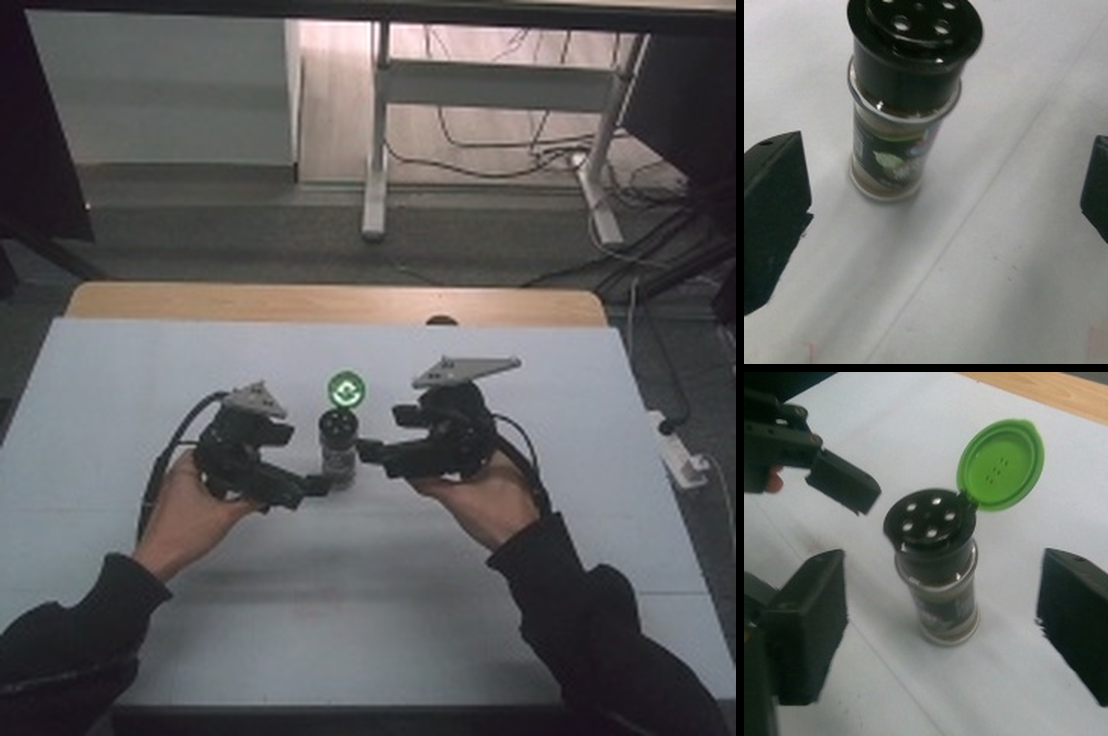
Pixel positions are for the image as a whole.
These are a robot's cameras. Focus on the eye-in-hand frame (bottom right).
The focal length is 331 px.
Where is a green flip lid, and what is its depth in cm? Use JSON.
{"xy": [1001, 465], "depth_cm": 14.4}
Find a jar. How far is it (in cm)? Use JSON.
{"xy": [937, 577], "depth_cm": 15.0}
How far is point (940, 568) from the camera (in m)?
0.144
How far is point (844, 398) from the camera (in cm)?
43.1
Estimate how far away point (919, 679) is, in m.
0.208
